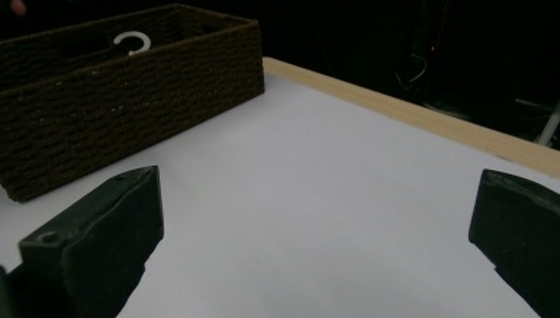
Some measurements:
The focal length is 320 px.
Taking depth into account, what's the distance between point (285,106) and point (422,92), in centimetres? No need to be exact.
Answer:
~139 cm
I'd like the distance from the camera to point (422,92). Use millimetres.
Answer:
~1652 mm
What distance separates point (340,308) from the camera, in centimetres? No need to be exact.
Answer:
~25 cm
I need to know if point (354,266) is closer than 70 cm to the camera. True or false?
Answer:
true
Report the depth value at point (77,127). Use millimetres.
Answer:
~361 mm
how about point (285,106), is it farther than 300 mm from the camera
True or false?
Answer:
true
